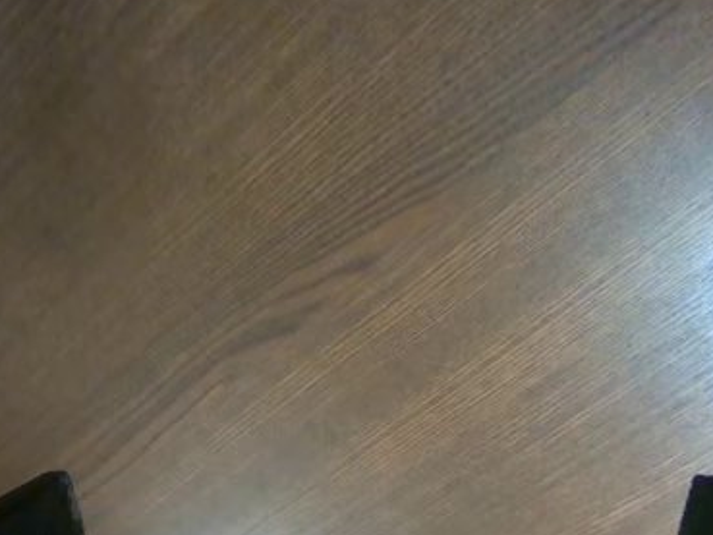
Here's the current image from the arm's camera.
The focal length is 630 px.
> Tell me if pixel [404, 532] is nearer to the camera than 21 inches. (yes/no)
yes
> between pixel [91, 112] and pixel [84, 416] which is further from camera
pixel [84, 416]
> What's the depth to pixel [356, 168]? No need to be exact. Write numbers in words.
eleven inches
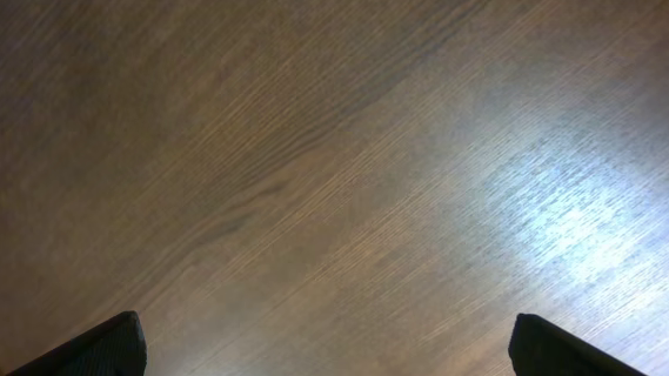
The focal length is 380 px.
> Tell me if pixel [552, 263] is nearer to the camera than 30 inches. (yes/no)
yes
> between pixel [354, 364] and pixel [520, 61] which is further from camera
pixel [354, 364]
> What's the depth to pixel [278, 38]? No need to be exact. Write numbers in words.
eleven inches
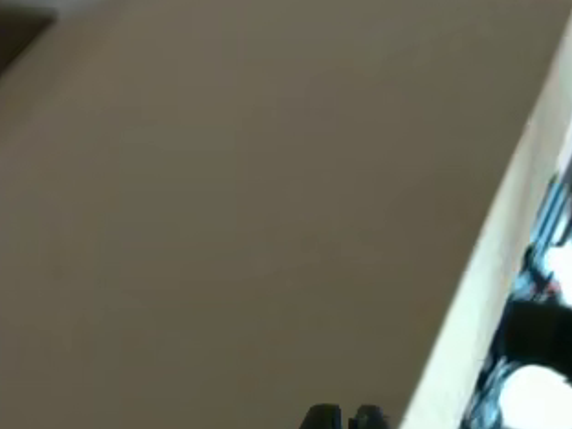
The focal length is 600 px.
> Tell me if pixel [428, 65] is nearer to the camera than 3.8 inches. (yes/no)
no
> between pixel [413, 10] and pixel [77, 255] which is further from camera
pixel [413, 10]
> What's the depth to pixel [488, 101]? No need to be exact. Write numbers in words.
six inches
